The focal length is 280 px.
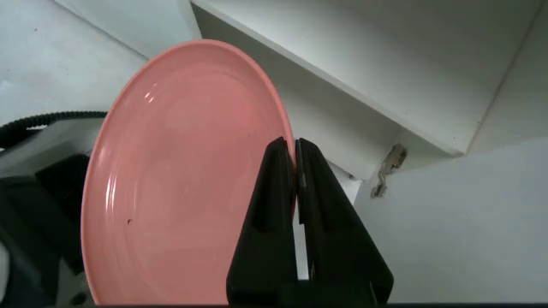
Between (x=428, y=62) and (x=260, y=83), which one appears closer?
(x=260, y=83)

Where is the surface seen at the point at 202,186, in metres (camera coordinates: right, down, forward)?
(-0.042, 0.019, 0.168)

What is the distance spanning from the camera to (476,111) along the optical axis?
29.4cm

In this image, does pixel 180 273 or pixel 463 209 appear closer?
pixel 180 273

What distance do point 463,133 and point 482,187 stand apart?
7.8 centimetres

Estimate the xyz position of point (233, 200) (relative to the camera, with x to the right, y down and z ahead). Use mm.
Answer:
(-22, 25, 156)

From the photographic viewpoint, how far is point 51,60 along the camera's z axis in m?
0.72

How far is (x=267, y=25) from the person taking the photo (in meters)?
0.31

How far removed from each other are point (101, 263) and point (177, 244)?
53 mm

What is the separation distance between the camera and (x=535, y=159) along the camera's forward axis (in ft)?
0.64

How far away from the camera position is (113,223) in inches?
7.29

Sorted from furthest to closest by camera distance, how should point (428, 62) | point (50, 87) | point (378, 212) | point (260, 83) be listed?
point (50, 87) → point (378, 212) → point (428, 62) → point (260, 83)

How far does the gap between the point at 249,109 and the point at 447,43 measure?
0.28 metres

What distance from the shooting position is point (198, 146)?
171 mm

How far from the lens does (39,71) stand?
717 millimetres

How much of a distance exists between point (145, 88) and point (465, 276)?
0.879ft

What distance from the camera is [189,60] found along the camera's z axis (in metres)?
0.17
